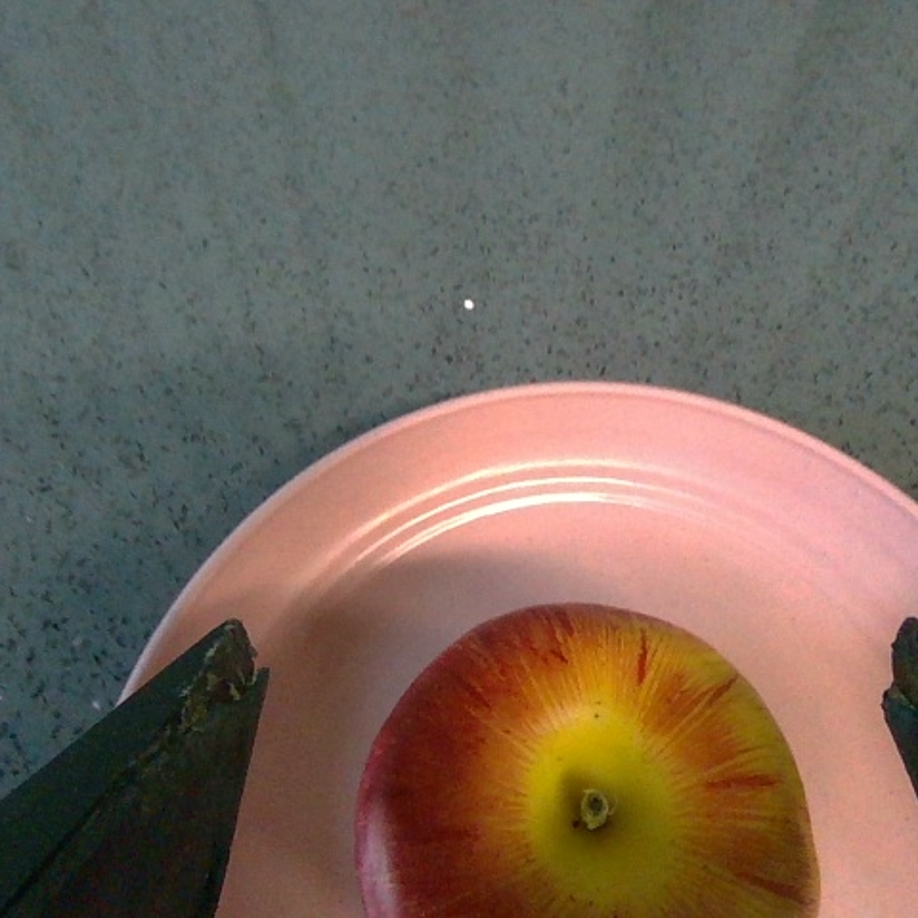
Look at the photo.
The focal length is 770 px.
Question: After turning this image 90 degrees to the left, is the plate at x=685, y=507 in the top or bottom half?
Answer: Top

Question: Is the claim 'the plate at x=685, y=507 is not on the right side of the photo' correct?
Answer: No

